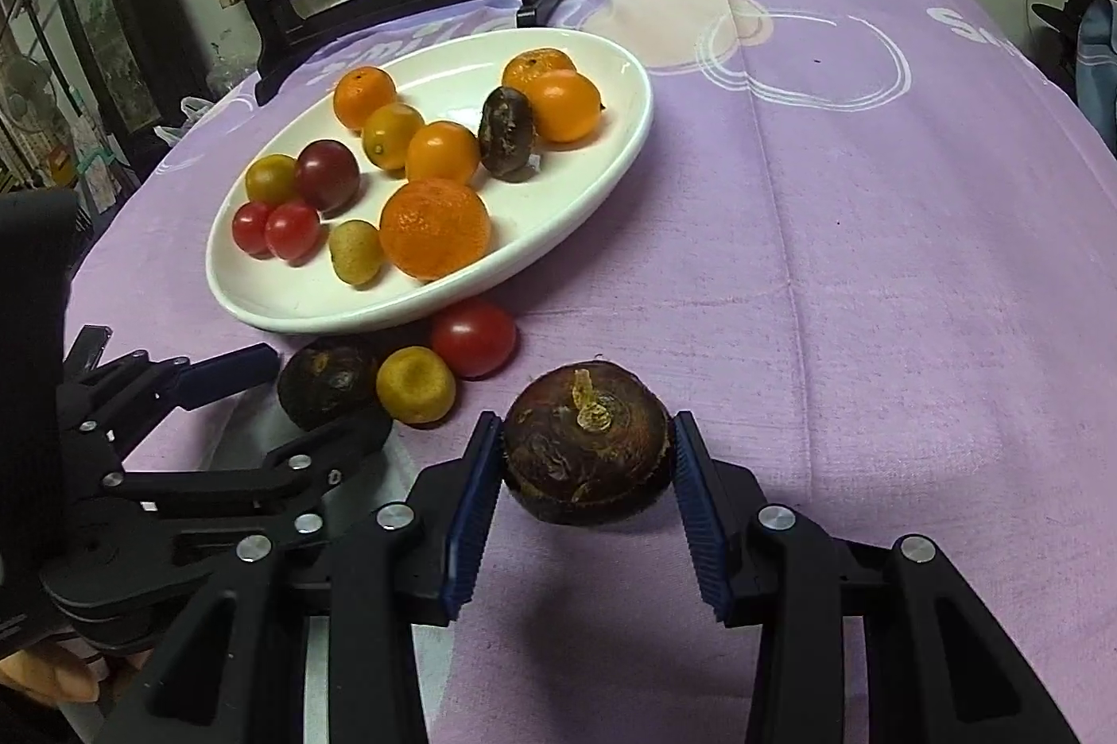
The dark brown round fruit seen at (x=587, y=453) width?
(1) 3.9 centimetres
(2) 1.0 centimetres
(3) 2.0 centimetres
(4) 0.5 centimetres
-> 1
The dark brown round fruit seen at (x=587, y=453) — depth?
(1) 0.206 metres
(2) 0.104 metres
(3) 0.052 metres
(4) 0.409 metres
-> 2
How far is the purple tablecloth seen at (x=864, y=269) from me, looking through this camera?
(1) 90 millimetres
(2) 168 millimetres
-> 2
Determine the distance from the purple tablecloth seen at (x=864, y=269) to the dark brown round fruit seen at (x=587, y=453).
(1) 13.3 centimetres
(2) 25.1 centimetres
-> 1
